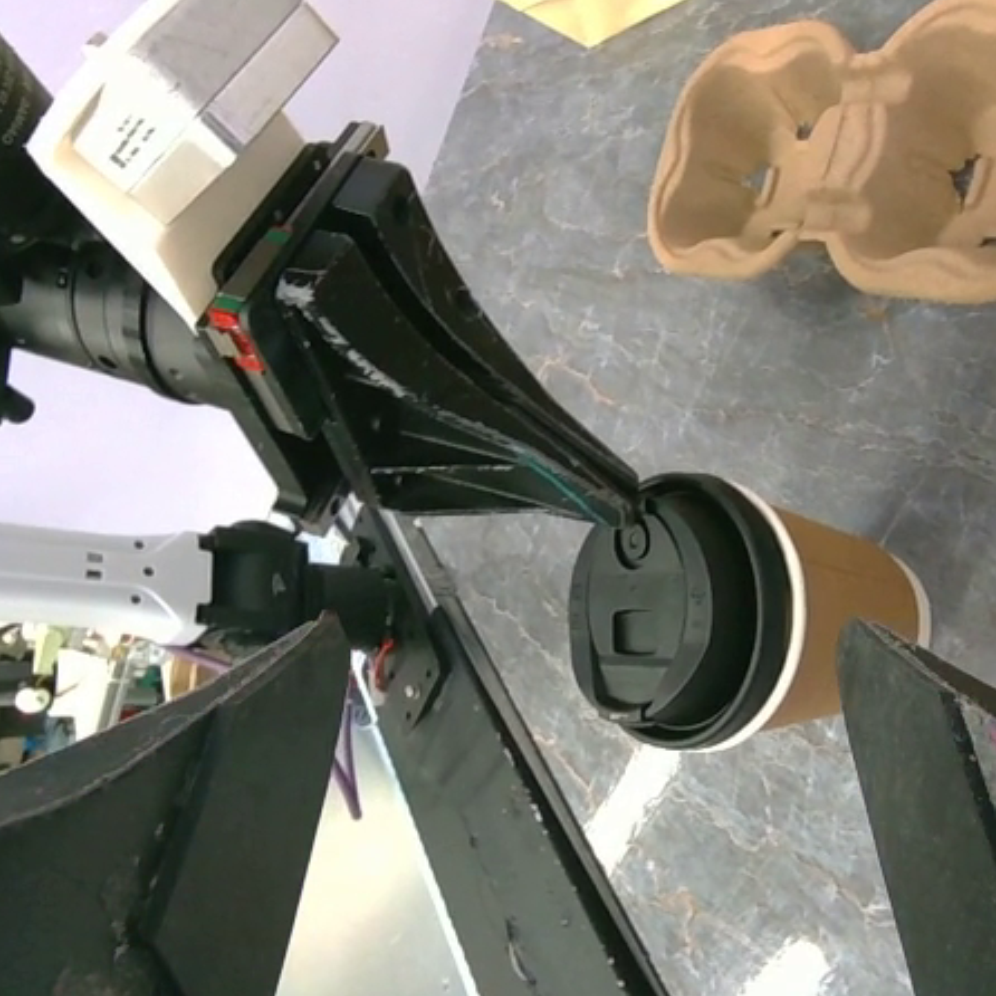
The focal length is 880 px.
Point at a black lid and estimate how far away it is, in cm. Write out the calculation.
Pixel: (680, 608)
Endpoints: (680, 476), (680, 747)
Size in the image = 747 − 476 = 271 px
Real size ≈ 8.3 cm
Depth = focal length × real size ÷ size in the image = 880 × 8.3 ÷ 271 = 27.0 cm
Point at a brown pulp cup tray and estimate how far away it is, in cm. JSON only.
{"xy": [952, 159], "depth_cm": 32.2}
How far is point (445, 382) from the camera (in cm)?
23.7
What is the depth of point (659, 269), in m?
0.467
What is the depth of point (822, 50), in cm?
33.6
